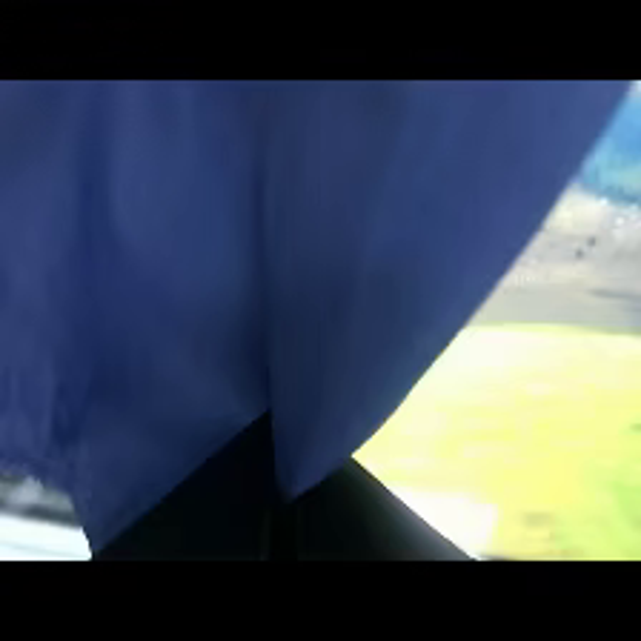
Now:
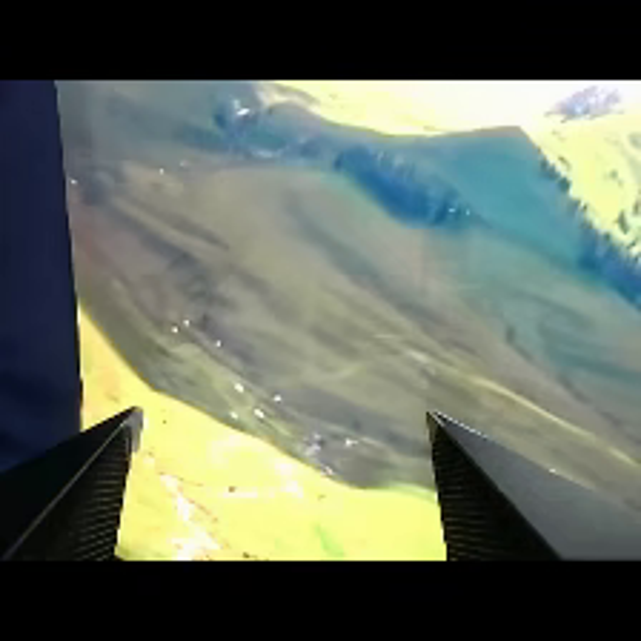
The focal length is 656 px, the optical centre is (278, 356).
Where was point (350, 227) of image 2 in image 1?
out of view
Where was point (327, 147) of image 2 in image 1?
out of view
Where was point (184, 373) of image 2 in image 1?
out of view
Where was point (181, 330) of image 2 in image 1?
out of view
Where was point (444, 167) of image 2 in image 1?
out of view
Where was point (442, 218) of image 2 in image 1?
out of view
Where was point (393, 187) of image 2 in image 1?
out of view
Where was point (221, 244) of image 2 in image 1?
out of view
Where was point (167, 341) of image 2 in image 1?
out of view
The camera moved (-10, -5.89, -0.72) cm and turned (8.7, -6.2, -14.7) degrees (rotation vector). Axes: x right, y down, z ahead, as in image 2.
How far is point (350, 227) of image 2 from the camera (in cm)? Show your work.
Match in image 1: out of view, so can't triangulate
Depth: about 34.6 cm
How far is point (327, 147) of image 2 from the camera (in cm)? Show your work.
Match in image 1: out of view, so can't triangulate
Depth: about 34.4 cm
